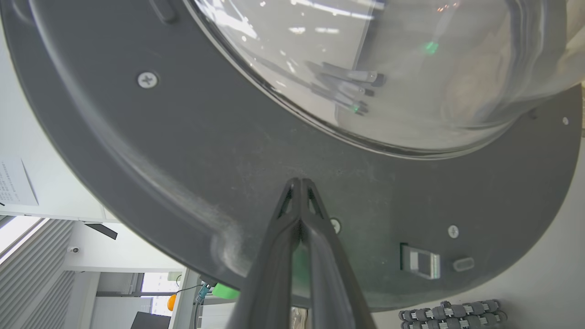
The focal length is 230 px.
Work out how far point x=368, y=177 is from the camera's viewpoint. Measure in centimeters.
12.1 cm
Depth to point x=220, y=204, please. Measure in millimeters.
97 mm
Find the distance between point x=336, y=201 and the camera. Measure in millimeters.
112 mm
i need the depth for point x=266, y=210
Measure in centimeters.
10.0 cm
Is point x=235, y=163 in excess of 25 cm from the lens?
no
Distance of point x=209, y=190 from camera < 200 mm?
yes
